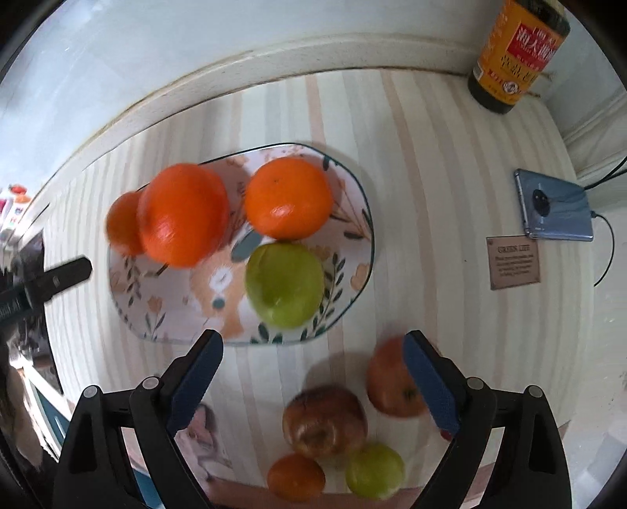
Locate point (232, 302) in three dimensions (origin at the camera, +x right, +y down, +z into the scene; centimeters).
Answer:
(-6.8, 3.1, 19.8)

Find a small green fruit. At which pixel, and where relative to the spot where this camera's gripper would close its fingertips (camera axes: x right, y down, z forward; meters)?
(374, 470), offset (0.051, 0.132, 0.012)

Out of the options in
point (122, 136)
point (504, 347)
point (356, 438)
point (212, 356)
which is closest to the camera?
point (212, 356)

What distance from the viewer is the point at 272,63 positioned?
0.617 ft

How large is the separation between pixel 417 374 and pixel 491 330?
147mm

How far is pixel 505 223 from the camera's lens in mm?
174

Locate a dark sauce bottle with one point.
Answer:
[513,55]

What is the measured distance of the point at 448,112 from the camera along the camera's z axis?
185mm

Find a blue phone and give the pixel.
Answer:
[557,206]

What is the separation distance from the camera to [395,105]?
193mm

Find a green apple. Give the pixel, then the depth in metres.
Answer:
(284, 284), 0.144 metres

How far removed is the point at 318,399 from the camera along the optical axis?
0.496ft

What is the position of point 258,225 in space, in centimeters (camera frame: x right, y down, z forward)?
(-3.6, -2.7, 15.8)

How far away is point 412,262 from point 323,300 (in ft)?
0.26

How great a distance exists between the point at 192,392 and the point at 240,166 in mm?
177

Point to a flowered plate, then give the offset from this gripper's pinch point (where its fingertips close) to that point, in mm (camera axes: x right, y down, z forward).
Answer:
(353, 243), offset (29, -53, 47)

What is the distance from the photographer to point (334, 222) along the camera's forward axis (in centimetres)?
18.6

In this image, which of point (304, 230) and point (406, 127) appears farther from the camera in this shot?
point (406, 127)

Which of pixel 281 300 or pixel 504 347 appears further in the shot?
pixel 504 347

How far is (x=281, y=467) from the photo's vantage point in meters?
0.16

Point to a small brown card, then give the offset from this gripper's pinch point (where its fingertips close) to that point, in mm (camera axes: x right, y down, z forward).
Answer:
(513, 262), offset (191, -39, 42)

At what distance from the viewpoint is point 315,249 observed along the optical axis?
19.0cm

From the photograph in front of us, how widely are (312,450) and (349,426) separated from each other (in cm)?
3.4
